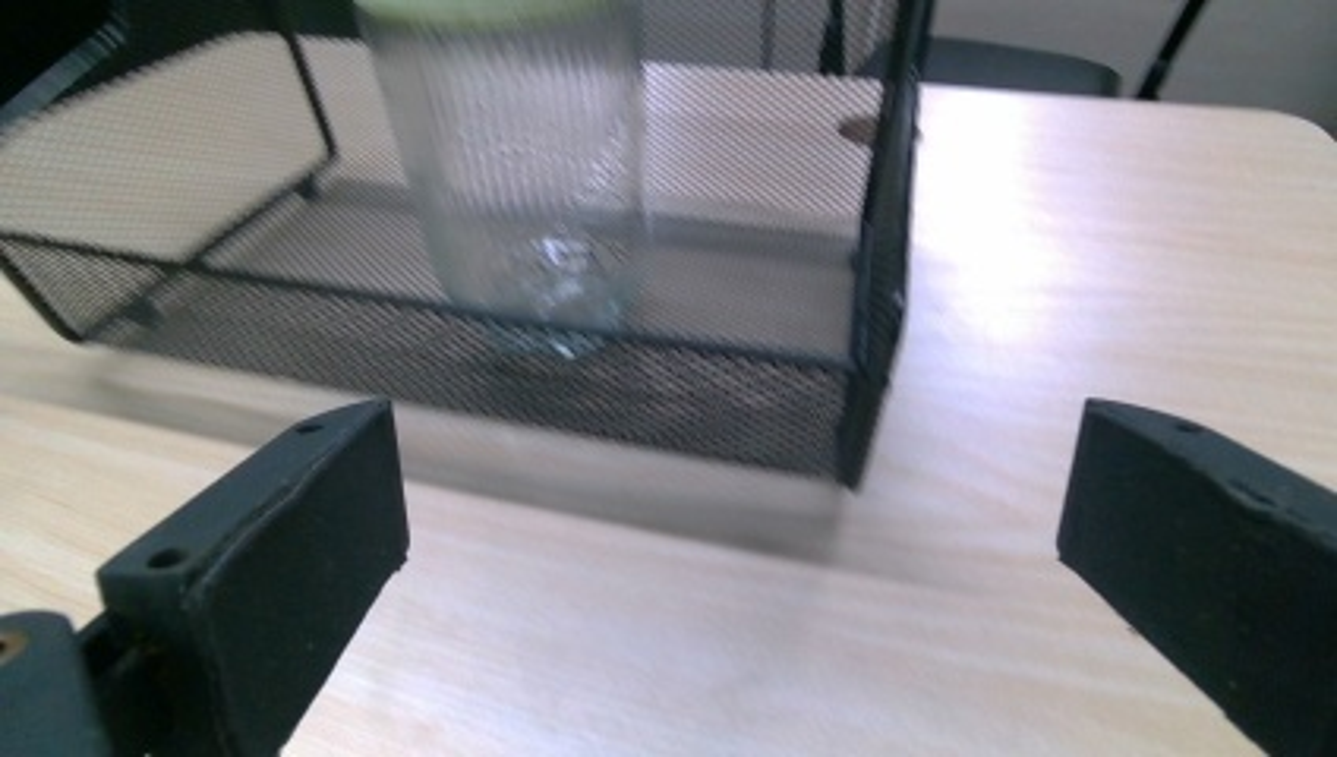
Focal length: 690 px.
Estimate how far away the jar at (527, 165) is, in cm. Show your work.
True size: about 7.1 cm
Edges: (402, 165), (641, 165)
Apparent size = 641 - 402 = 239 px
Distance from the camera = focal length * true size / apparent size = 690 * 7.1 / 239 = 20.5 cm
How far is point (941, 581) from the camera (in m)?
0.20
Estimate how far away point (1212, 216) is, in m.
0.34
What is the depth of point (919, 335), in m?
0.28
